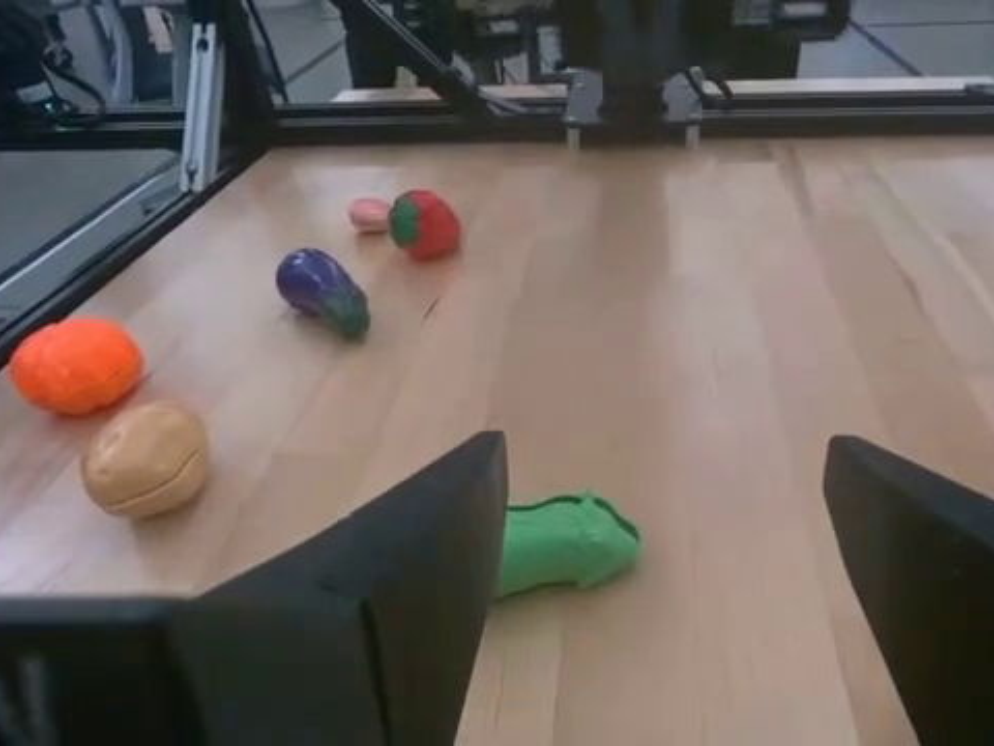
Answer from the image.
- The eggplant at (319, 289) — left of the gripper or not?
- Yes.
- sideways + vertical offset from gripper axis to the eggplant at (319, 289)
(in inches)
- Left 6.7in; down 1.4in.
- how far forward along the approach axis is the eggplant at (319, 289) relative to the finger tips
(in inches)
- About 10.9in.
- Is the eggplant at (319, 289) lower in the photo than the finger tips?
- No.
